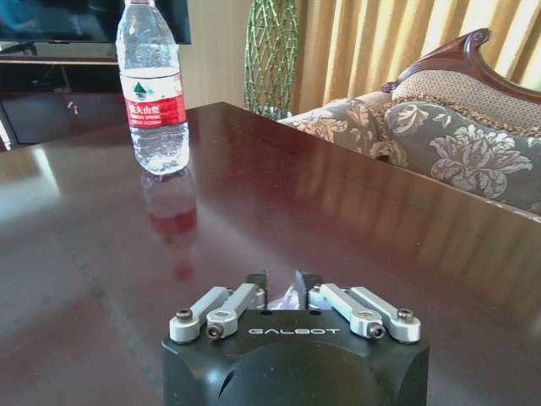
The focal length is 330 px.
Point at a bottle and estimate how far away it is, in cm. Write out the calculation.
Pixel: (147, 48)
Edge pixels: (122, 90), (181, 82)
Size in the image = √((181 - 122)² + (90 - 82)²) = 60 px
Real size ≈ 6.4 cm
Distance from the camera = focal length × real size / size in the image = 330 × 6.4 / 60 = 35.2 cm
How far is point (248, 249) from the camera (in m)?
0.310
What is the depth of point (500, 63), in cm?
167.3
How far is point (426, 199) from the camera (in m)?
0.386
